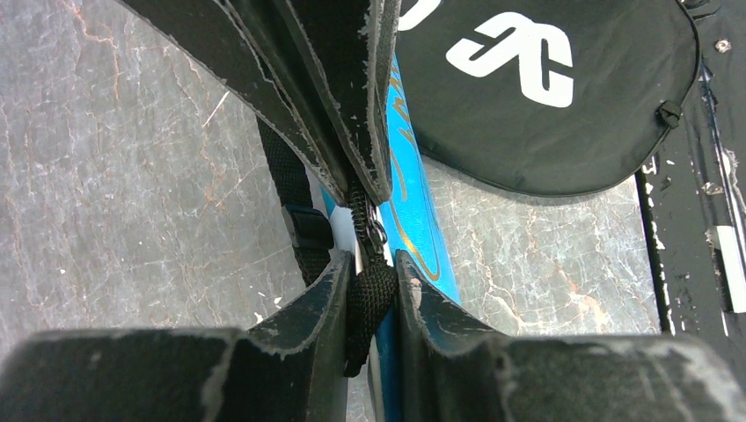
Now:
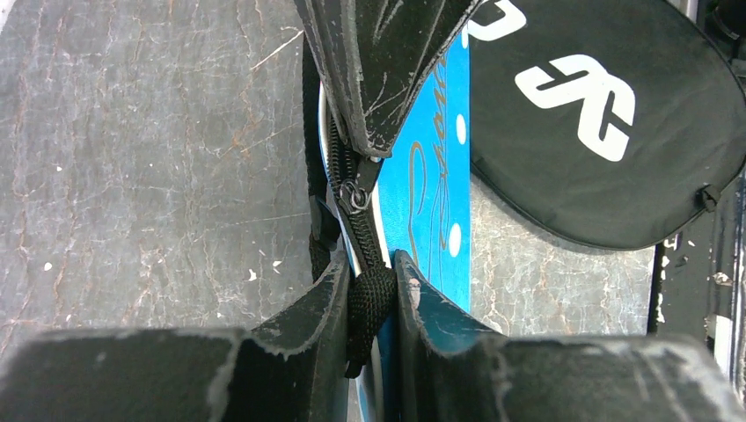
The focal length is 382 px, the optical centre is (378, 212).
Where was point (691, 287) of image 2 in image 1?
[682, 206]
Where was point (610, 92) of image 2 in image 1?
[542, 40]
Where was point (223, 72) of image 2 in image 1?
[179, 137]
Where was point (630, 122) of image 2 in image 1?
[570, 64]
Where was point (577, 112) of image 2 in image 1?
[516, 70]
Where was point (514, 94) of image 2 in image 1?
[449, 72]
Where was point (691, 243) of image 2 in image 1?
[669, 162]
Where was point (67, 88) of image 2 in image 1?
[48, 196]
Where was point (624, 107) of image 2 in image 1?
[559, 51]
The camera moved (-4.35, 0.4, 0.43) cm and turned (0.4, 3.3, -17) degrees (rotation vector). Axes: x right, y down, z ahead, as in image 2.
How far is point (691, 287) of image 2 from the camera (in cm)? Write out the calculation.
Match in image 1: (682, 206)
Lens distortion: small
With the camera's turn undone = (682, 206) rotated by (-0.4, -3.3, 17) degrees = (637, 291)
Parallax in x = 637 - 691 = -54 px
Pixels from centre = 637 - 378 = 259 px
Depth = (focal length × move right - pixels from centre × move ahead) / parallax = (382 × (-4.35) - 259 × 0.43) / (-54) = (-1661.7 - 111.37) / (-54) = -1773.07 / (-54) = 32.8 cm
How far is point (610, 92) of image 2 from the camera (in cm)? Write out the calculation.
Match in image 1: (542, 40)
Lens distortion: small
With the camera's turn undone = (542, 40) rotated by (-0.4, -3.3, 17) degrees = (557, 98)
Parallax in x = 557 - 610 = -53 px
Pixels from centre = 557 - 378 = 179 px
Depth = (focal length × move right - pixels from centre × move ahead) / parallax = (382 × (-4.35) - 179 × 0.43) / (-53) = (-1661.7 - 76.97) / (-53) = -1738.67 / (-53) = 32.8 cm
